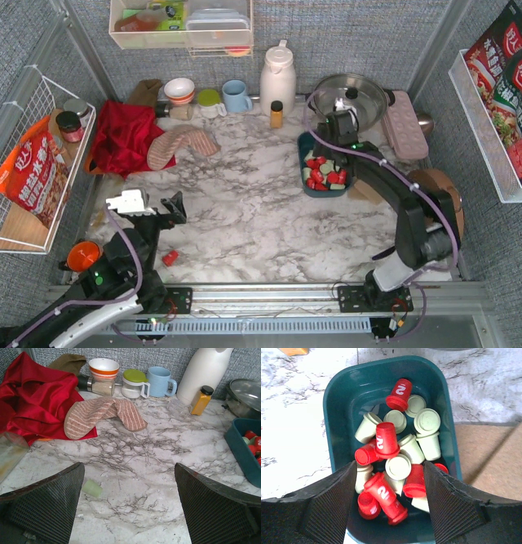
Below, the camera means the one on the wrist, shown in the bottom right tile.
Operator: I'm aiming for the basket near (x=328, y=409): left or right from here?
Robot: left
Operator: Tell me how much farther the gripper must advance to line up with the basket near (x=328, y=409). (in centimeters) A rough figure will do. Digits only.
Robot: 9
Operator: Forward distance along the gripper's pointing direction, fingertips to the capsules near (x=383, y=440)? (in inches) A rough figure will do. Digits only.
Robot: 2
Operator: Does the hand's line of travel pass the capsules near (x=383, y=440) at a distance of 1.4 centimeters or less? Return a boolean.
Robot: False
